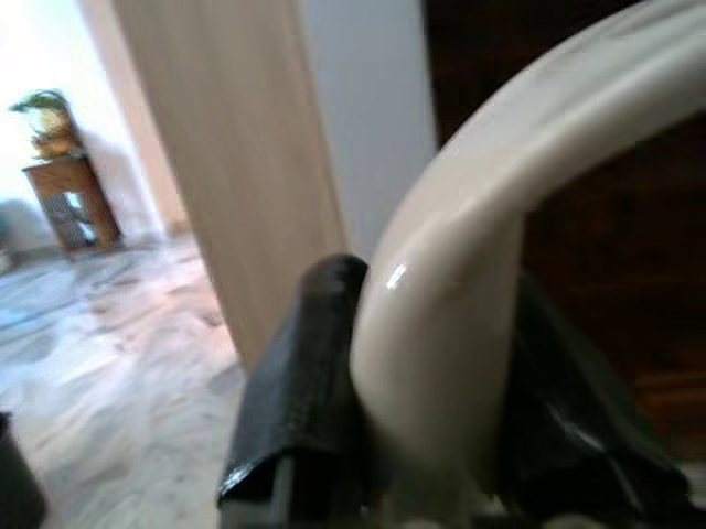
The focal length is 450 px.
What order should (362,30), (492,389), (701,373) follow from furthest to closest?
(701,373) > (362,30) > (492,389)

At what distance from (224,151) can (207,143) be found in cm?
3.9

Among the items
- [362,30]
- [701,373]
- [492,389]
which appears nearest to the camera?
[492,389]

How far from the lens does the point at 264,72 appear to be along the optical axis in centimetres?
91.8

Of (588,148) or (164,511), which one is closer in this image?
(588,148)

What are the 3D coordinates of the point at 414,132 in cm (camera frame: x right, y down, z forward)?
(7.6, -15.5, 55.1)

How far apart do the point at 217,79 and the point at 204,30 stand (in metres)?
0.095

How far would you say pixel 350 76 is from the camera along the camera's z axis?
52.7cm

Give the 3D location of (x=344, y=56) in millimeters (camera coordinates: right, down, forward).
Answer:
(-9, -234, 517)

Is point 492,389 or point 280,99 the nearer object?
point 492,389

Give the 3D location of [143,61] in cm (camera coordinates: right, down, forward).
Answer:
(-43.4, -41.0, 92.6)

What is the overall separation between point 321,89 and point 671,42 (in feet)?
1.697

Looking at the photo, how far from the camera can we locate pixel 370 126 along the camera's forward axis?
0.552m

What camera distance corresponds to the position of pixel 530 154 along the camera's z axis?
0.209 ft

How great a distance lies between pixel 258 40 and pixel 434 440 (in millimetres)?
979

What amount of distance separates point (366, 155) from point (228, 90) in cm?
51.0

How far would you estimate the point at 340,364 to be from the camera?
61 mm

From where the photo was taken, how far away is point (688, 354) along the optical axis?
88.0 centimetres

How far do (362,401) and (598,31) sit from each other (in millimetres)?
64

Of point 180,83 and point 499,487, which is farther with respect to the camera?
point 180,83

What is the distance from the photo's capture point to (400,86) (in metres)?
0.527

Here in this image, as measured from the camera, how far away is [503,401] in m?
0.061

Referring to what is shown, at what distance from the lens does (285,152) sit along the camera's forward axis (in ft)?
3.209
